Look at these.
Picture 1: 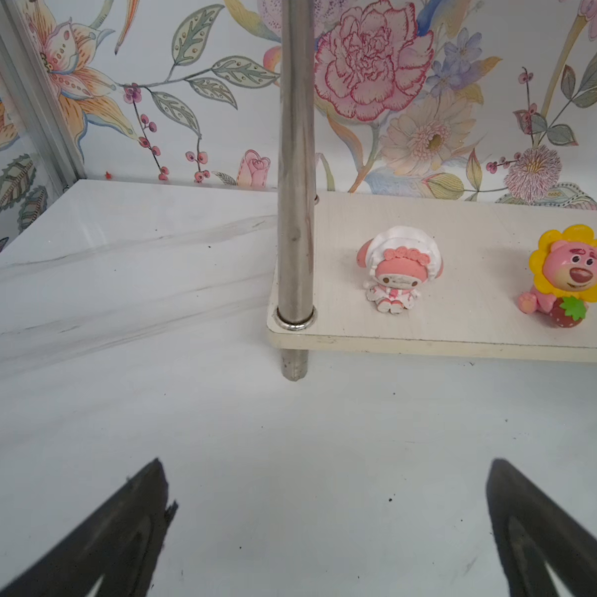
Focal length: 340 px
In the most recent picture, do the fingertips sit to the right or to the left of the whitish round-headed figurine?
left
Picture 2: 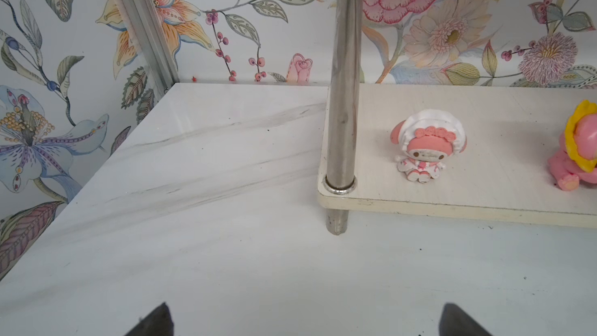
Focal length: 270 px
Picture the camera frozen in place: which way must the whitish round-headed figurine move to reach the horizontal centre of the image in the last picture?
left
